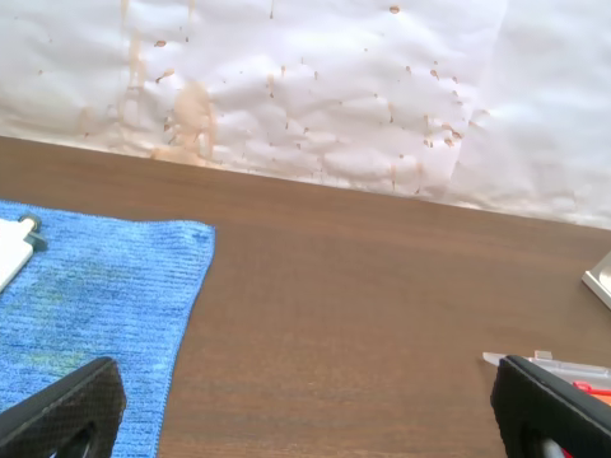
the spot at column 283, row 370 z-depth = 12.2 inches
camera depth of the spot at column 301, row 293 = 15.4 inches
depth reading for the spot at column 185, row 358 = 11.8 inches
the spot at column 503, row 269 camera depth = 19.8 inches
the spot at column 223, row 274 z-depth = 15.4 inches
